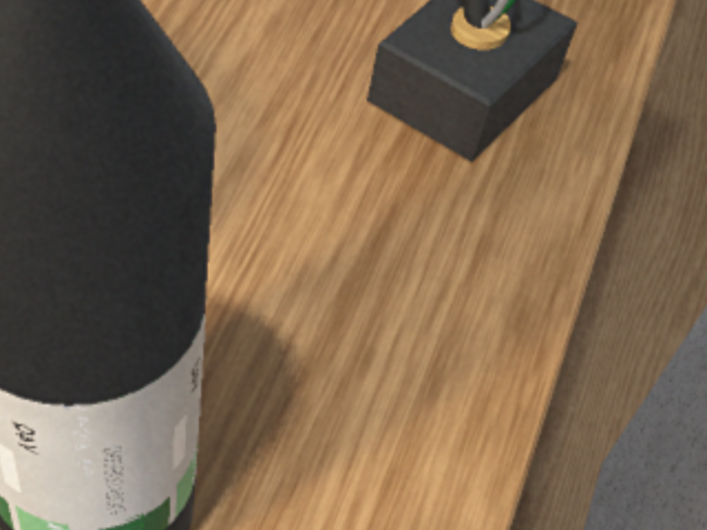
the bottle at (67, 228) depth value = 29.3 cm
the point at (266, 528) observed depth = 50.6 cm
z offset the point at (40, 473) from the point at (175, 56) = 7.8 cm
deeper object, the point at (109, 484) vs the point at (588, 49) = the point at (588, 49)
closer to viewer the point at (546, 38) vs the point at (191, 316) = the point at (191, 316)
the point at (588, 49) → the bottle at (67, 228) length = 49.1 cm
